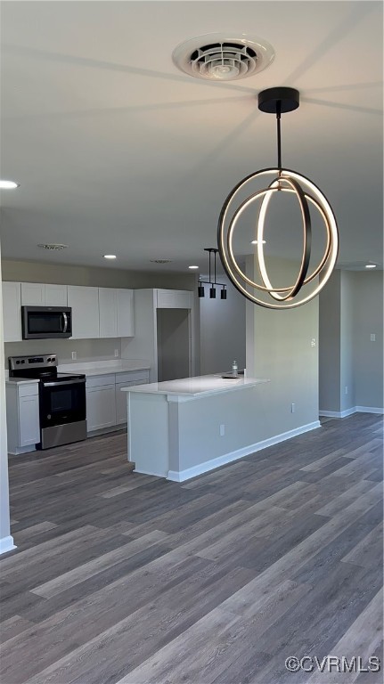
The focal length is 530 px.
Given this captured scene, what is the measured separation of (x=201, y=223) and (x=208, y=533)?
7.83 ft

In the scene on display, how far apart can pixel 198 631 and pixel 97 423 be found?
478 centimetres

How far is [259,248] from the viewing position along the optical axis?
6.34 feet

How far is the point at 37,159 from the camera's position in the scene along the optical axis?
2619mm

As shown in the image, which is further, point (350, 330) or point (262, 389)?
point (350, 330)

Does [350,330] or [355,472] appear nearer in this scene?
[355,472]

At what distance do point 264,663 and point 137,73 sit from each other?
2.51 meters

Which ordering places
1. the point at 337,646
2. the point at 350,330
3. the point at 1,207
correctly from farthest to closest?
1. the point at 350,330
2. the point at 1,207
3. the point at 337,646

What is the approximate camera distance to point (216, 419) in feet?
18.7

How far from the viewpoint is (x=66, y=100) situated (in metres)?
1.92

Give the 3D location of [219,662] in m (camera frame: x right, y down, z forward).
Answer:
(0.13, 1.49, 2.48)

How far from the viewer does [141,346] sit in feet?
27.3

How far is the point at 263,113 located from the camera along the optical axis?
2.05 metres

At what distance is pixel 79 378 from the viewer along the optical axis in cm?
692

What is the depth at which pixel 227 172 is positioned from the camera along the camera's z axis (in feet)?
9.45

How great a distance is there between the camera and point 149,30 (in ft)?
4.73

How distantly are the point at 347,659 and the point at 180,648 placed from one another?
0.78 meters

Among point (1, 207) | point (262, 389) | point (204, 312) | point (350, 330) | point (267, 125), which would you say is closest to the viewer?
point (267, 125)

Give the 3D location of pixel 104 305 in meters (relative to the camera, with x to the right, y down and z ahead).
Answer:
(-1.27, -0.53, 7.79)

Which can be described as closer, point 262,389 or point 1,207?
point 1,207

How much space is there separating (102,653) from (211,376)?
431 centimetres

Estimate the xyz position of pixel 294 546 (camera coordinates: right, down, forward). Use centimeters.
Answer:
(71, 142, 372)

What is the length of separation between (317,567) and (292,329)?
164 inches
